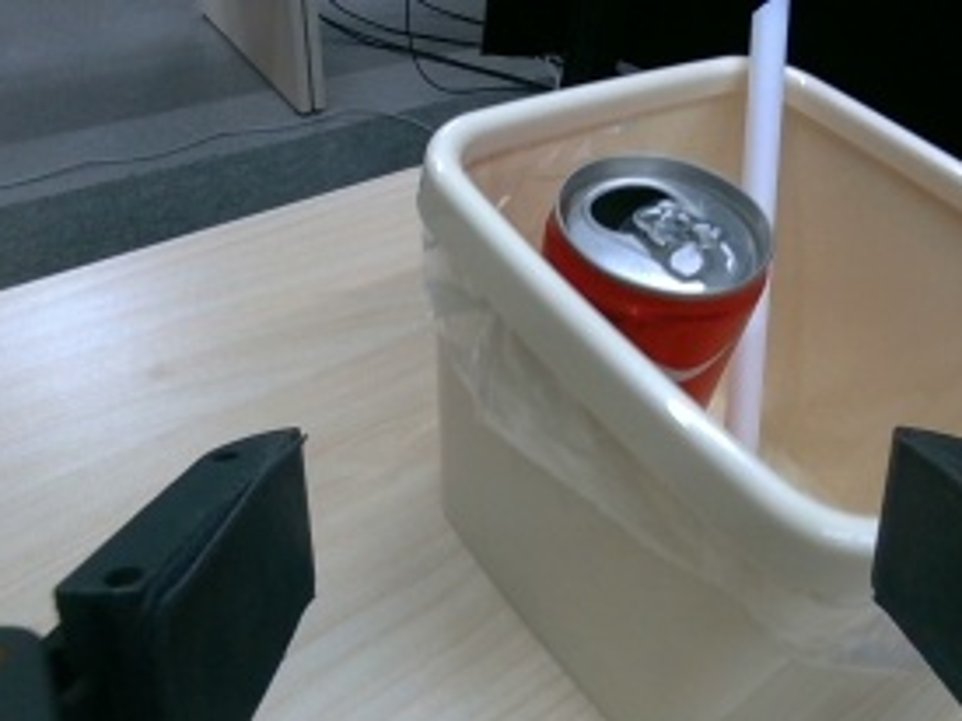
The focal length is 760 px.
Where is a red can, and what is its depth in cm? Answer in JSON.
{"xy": [662, 267], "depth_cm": 17.7}
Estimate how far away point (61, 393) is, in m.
0.317
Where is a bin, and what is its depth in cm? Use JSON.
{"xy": [638, 526], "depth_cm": 17.6}
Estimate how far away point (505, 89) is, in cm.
182.6
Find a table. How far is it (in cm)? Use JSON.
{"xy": [61, 390], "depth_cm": 31.8}
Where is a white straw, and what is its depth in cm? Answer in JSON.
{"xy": [767, 113], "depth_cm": 25.5}
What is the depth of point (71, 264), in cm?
128.6
